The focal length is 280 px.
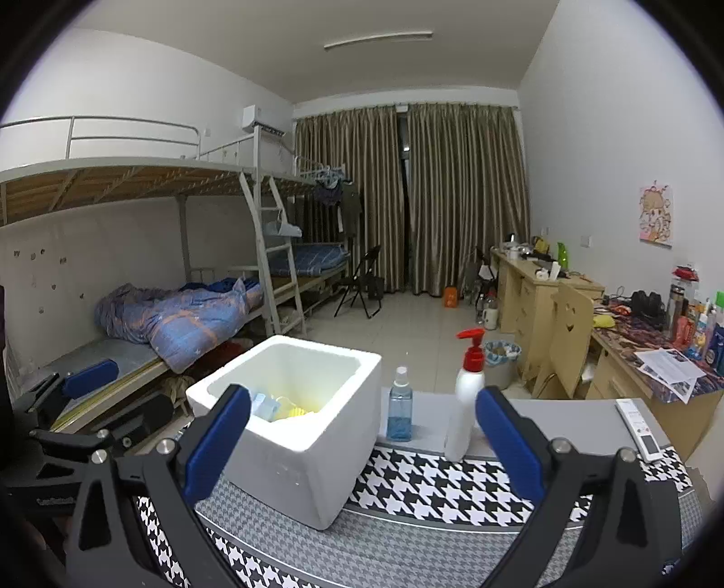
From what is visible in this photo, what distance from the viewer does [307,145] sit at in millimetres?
3700

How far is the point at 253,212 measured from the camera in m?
1.724

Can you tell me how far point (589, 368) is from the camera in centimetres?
80.7

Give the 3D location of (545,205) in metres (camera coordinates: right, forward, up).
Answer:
(2.064, 2.488, 1.165)

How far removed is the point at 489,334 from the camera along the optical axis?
2.538 m

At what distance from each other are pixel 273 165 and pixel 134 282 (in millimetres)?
2561

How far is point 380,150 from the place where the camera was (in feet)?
11.266

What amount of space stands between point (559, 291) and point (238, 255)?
313.4cm

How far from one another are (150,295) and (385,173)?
10.528ft

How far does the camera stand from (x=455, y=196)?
11.028 feet

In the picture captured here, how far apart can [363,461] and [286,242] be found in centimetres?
203.4

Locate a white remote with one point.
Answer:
[637,428]

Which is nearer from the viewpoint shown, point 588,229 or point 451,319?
point 588,229

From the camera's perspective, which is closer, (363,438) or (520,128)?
(363,438)

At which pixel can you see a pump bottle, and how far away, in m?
[465, 407], 0.317 m

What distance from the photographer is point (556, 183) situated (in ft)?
6.752

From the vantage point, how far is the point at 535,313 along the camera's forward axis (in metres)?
1.535

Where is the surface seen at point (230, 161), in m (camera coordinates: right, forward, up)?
(-1.521, 2.612, 1.685)

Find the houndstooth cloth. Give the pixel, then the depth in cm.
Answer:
(435, 490), 30.3 cm

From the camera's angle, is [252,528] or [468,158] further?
[468,158]

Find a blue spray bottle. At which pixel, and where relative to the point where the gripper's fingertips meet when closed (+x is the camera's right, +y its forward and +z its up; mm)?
(401,409), offset (56, 259, -113)
